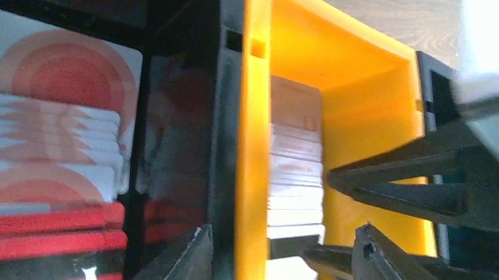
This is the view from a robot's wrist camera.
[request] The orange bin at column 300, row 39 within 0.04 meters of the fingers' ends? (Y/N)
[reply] N.
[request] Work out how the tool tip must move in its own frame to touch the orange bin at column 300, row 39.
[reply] 0.009 meters right, then 0.036 meters up, then 0.100 meters forward.
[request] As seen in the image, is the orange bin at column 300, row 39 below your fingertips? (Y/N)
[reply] N.
